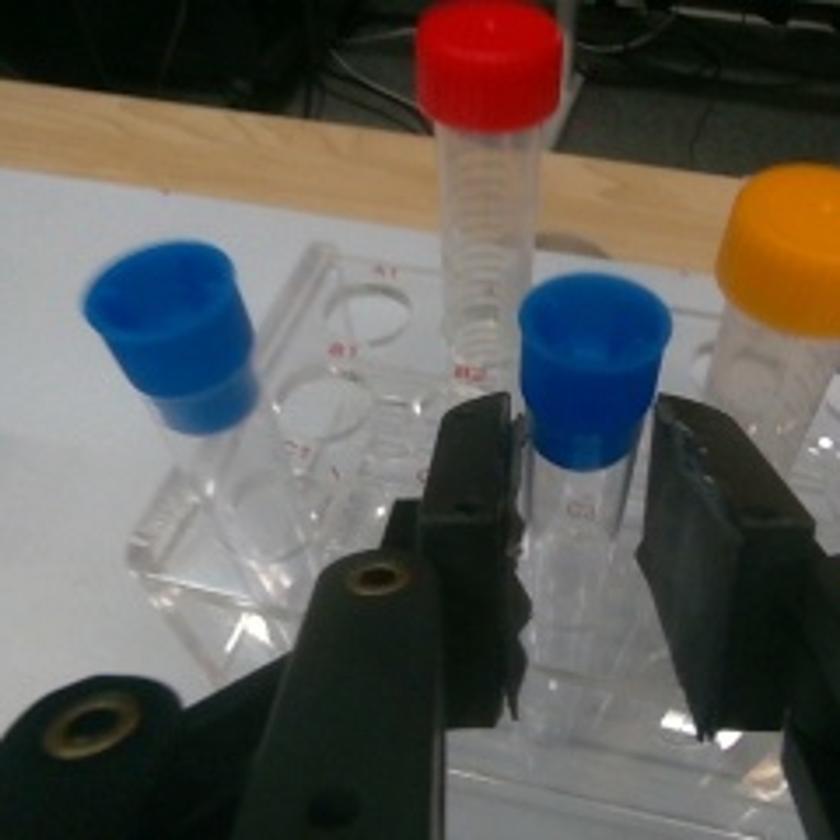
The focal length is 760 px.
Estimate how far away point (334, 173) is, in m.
0.343
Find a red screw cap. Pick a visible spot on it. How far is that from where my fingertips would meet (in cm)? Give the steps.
Where the fingertips would meet: pixel (566, 463), depth ≈ 11.2 cm
Red screw cap: pixel (488, 43), depth ≈ 10.3 cm
Forward = object depth - fingertip depth = 10.3 - 11.2 = -0.9 cm
Right of the fingertips ≈ -1.1 cm
Down from the fingertips ≈ -5.8 cm
Straight-line distance = √(forward² + right² + down²) = √((-0.9)² + (-1.1)² + (-5.8)²) = 6.0 cm
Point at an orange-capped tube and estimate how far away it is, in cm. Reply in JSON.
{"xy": [820, 232], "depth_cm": 8.5}
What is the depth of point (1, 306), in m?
0.253
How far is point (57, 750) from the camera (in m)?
0.054
